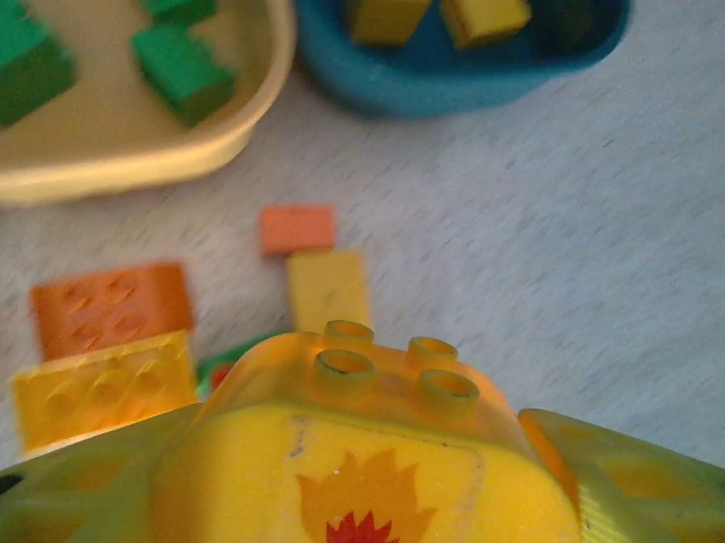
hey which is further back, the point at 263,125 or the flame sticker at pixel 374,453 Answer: The point at 263,125, it's more distant.
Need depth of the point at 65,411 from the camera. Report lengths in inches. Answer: Maybe 6.6 in.
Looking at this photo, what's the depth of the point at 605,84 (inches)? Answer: 11.0 in.
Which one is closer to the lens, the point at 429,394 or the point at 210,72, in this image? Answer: The point at 429,394.
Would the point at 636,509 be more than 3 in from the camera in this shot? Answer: no
